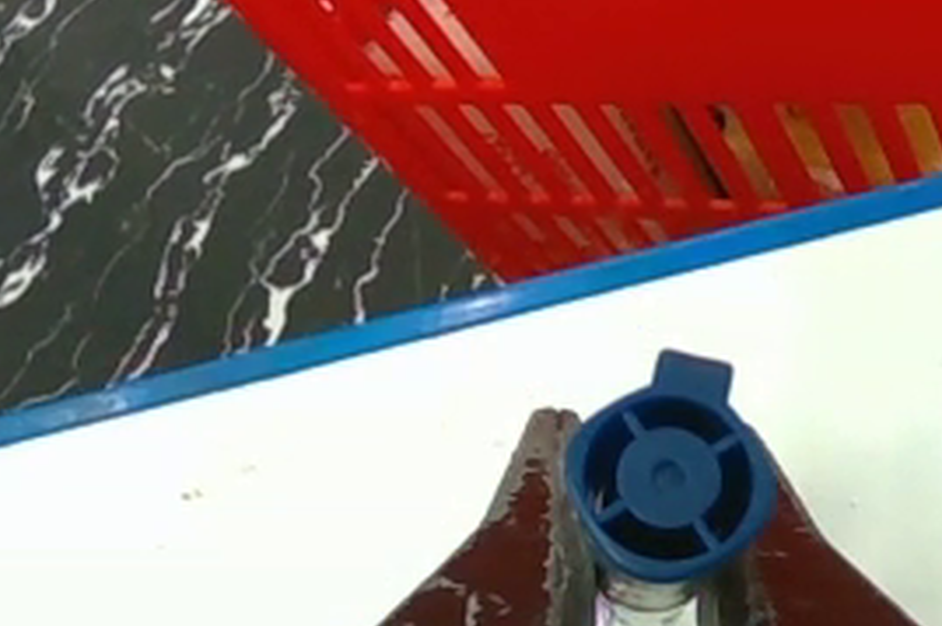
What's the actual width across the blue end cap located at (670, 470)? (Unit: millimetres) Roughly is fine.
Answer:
14 mm
